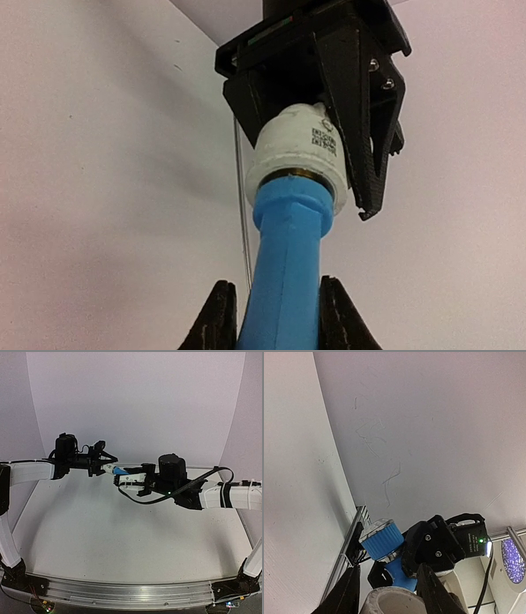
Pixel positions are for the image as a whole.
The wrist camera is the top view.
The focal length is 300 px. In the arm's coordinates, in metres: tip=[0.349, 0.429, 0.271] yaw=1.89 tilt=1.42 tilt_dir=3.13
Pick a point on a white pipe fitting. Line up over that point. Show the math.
White pipe fitting: pixel (295, 145)
Spot straight below the gripper: (13, 287)
Error right in the picture ~ -0.023 m, after correcting for the viewing angle (in raw pixels, the point is right of the landing spot)
Error up in the picture ~ 0.042 m
Picture right, in the arm's axes = (cos(yaw), sin(yaw)) = (cos(1.89), sin(1.89)) = (-0.314, 0.949)
Picture up, in the arm's axes = (-sin(yaw), cos(yaw)) = (-0.949, -0.314)
Move = error right * picture right + error up * picture up = -0.023 * (-0.314, 0.949) + 0.042 * (-0.949, -0.314) = (-0.033, -0.035) m
Goal = tip + move = (0.349, 0.429) + (-0.033, -0.035) = (0.316, 0.394) m
Distance to move = sqrt((-0.033)**2 + (-0.035)**2) = 0.048 m
Lined up before the move (within 0.02 m)? 0.048 >= 0.02, so no
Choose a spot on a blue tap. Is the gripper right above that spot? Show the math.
Blue tap: pixel (287, 282)
Spot straight below the gripper: (13, 287)
Error right in the picture ~ -0.025 m, after correcting for the viewing angle (in raw pixels, the point is right of the landing spot)
Error up in the picture ~ -0.004 m
Picture right, in the arm's axes = (cos(yaw), sin(yaw)) = (cos(1.89), sin(1.89)) = (-0.314, 0.949)
Picture up, in the arm's axes = (-sin(yaw), cos(yaw)) = (-0.949, -0.314)
Move = error right * picture right + error up * picture up = -0.025 * (-0.314, 0.949) + (-0.004) * (-0.949, -0.314) = (0.012, -0.022) m
Goal = tip + move = (0.349, 0.429) + (0.012, -0.022) = (0.361, 0.407) m
Distance to move = sqrt(0.012**2 + (-0.022)**2) = 0.025 m
Lined up (within 0.02 m)? 0.025 >= 0.02, so no
